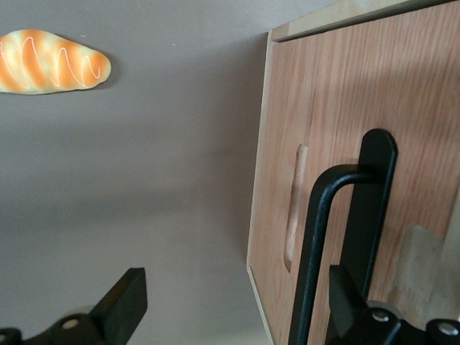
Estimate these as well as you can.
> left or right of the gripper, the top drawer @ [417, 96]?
Right.
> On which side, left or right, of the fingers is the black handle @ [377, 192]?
Right.
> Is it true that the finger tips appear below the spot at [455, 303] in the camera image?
No.
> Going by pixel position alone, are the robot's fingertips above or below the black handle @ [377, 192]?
Below.
